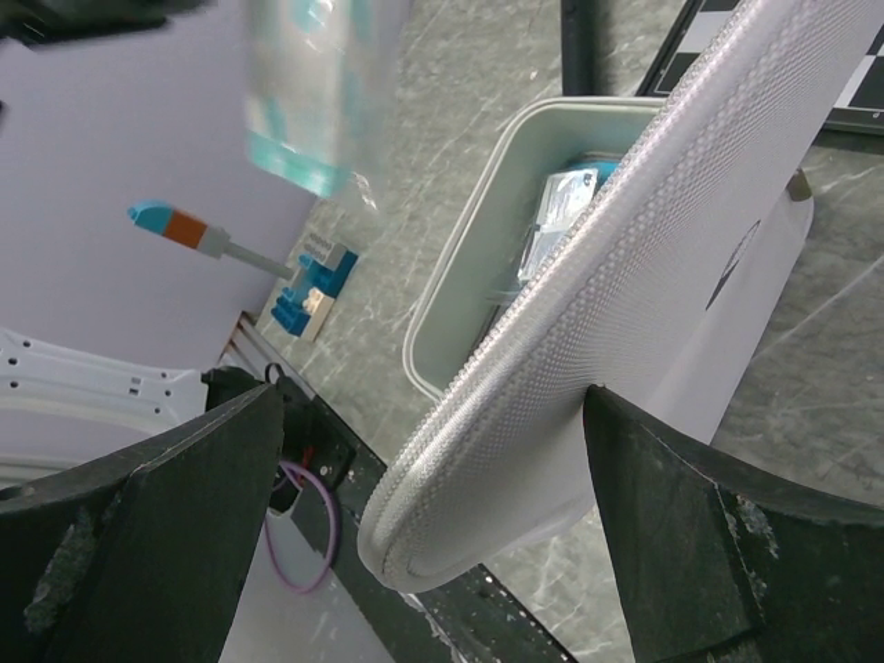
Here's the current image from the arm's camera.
Moving straight along its axis, the tool tip reaches the level of the chessboard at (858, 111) after 23.8 cm.
Relative to the jaws, the side-to-side position of the chessboard is 25.6 cm to the right.
